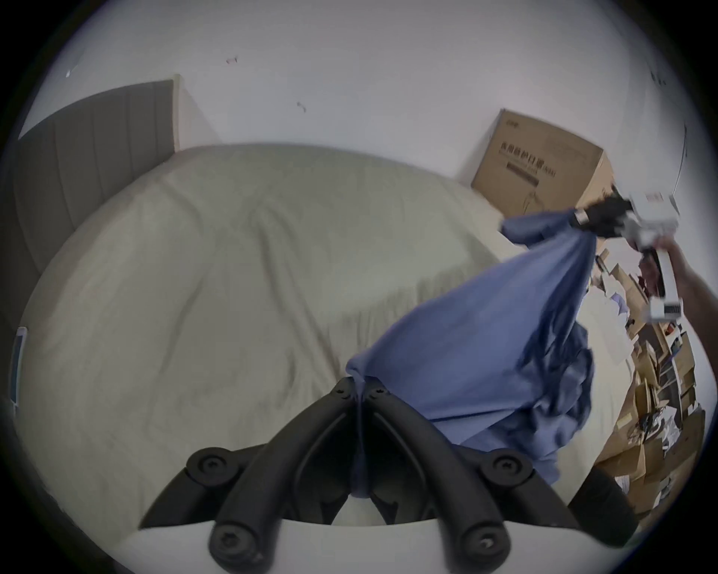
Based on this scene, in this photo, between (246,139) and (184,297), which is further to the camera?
(246,139)

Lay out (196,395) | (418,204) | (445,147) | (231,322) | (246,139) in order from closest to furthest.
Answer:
(196,395) < (231,322) < (418,204) < (246,139) < (445,147)

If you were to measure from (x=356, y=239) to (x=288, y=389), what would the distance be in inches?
9.21

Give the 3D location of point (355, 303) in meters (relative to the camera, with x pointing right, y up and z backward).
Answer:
(-0.005, -0.017, -0.236)

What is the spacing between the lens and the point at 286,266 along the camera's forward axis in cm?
24.8

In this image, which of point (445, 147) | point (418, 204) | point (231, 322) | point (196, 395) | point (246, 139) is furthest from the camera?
point (445, 147)

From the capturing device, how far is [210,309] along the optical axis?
0.18 metres

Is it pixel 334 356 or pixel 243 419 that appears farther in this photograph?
pixel 334 356

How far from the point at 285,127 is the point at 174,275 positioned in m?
0.83

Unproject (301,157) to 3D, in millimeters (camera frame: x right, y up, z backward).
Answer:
(-191, 430, -597)

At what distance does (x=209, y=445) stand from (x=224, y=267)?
0.638 feet

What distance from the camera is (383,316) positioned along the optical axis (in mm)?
233

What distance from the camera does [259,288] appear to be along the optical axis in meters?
0.22

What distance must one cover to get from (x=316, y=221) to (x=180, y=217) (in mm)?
246

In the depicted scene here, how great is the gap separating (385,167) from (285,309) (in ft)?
2.28

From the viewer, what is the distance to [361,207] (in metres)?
0.40

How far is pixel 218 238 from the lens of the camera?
0.832ft

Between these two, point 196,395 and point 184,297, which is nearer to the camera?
point 196,395

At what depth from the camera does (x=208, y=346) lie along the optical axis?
159 mm

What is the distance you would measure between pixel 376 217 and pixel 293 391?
1.081 feet

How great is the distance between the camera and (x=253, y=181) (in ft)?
1.32

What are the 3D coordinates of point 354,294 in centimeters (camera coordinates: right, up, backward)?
(-0.6, -0.8, -24.4)

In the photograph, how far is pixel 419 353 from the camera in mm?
144
